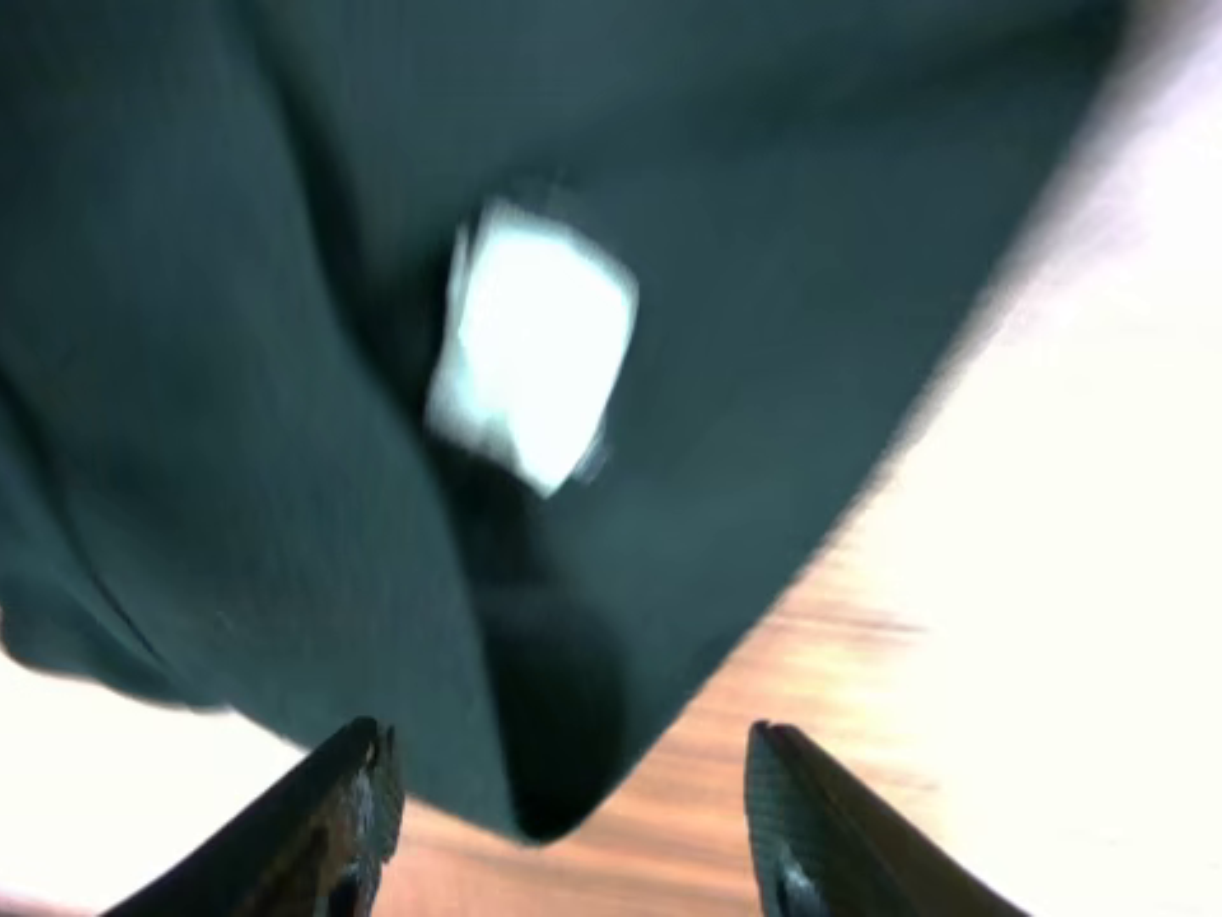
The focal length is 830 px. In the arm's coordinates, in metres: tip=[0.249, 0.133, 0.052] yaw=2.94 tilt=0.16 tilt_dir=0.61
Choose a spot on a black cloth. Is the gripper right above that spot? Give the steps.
Black cloth: pixel (118, 202)
Going straight down, the gripper lands at: (614, 458)
Gap right in the image ~ -0.092 m
Gap up in the image ~ 0.041 m
Image right, in the arm's axes = (cos(yaw), sin(yaw)) = (cos(2.94), sin(2.94)) = (-0.980, 0.200)
Image up, in the arm's axes = (-sin(yaw), cos(yaw)) = (-0.200, -0.980)
Move = gap right * image right + gap up * image up = -0.092 * (-0.980, 0.200) + 0.041 * (-0.200, -0.980) = (0.082, -0.059) m
New position = tip + move = (0.249, 0.133) + (0.082, -0.059) = (0.331, 0.074) m
Length of the move = sqrt(0.082**2 + (-0.059)**2) = 0.101 m
Lined up (within 0.02 m)? 0.101 >= 0.02, so no
